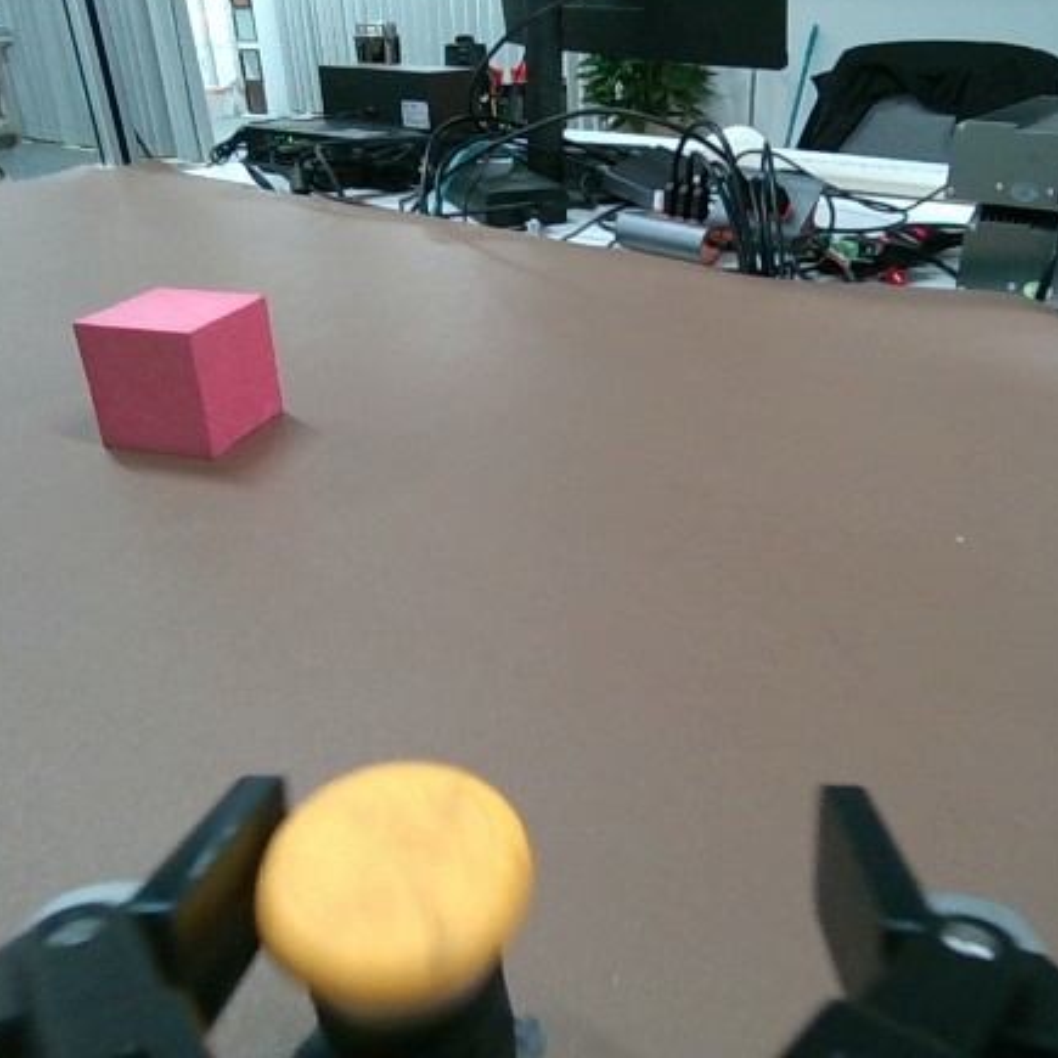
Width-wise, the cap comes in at 33 millimeters.
